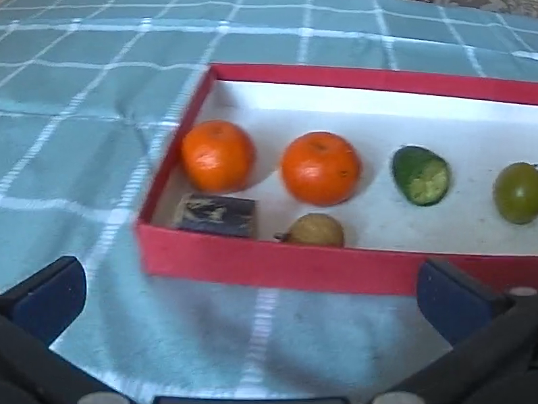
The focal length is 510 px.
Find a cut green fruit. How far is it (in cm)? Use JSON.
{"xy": [420, 172], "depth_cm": 27.4}
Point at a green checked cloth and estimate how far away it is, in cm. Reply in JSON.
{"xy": [8, 148], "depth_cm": 33.8}
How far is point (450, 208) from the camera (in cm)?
28.1
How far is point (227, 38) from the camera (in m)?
0.520
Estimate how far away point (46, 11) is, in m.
0.628
